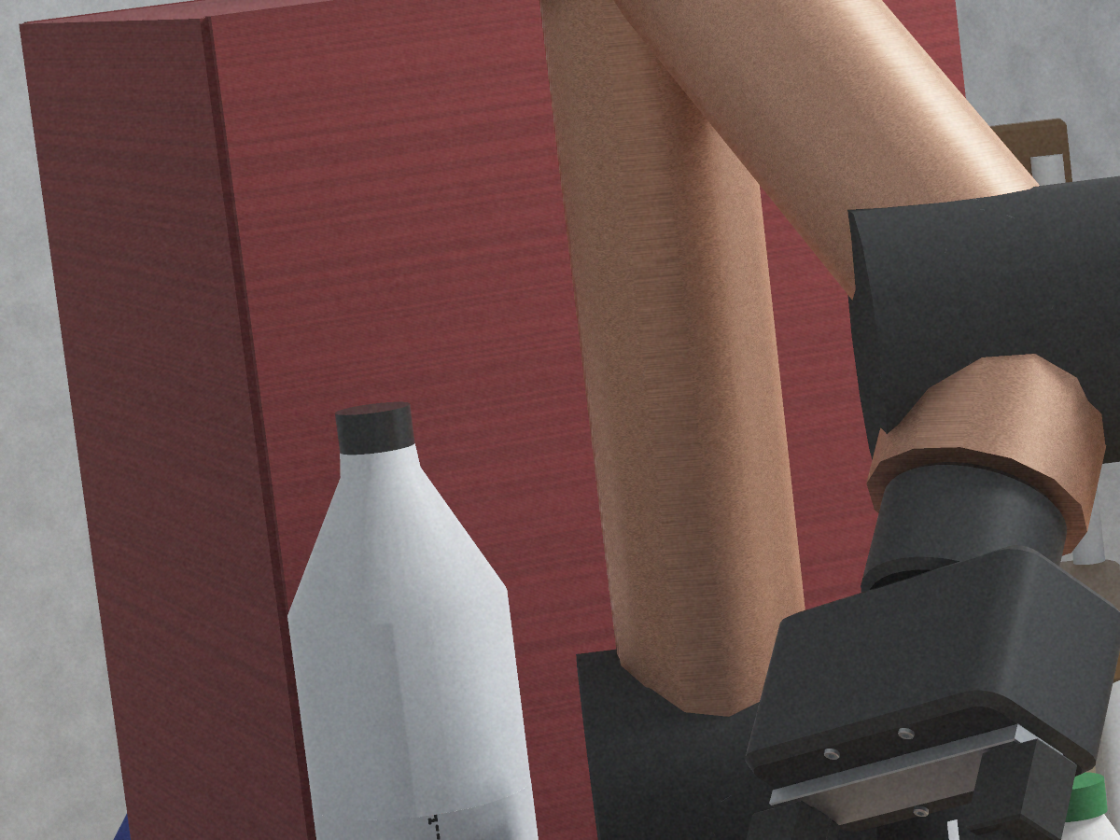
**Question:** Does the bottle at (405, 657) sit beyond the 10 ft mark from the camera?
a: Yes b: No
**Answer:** b

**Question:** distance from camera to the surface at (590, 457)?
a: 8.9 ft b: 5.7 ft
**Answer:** b

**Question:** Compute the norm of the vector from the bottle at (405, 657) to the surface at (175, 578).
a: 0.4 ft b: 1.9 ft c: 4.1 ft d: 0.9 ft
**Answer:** d

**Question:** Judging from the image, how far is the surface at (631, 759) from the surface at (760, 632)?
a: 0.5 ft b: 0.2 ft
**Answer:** b

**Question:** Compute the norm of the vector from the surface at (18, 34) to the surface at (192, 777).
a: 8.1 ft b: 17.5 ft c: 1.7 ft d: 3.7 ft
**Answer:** a

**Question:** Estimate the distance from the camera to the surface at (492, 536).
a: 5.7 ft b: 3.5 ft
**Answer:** a

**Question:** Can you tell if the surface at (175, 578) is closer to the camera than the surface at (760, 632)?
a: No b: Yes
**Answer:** a

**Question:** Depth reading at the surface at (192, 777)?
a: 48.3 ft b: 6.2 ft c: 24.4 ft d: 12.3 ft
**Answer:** b

